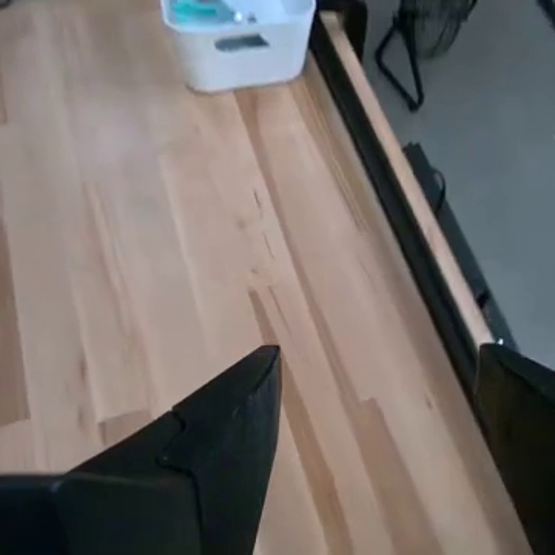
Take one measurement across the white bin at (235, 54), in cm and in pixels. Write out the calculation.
Physical span ~ 12.2 cm
Edges: (176, 46), (306, 46)
Span in the image = 306 - 176 = 130 px
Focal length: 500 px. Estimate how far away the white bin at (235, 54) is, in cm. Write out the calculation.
Distance from the camera = focal length * physical span / span in the image = 500 * 12.2 / 130 = 46.9 cm
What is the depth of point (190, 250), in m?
0.438
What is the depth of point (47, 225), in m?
0.431
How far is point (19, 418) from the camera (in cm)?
36.8
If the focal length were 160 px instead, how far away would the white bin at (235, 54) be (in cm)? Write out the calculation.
Distance from the camera = focal length * physical span / span in the image = 160 * 12.2 / 130 = 15.0 cm
